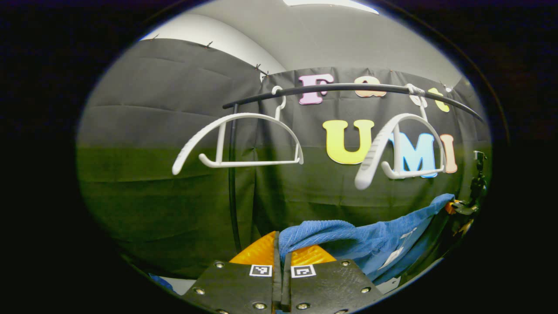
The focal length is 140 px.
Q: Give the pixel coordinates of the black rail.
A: 348,87
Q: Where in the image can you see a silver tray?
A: no silver tray in view
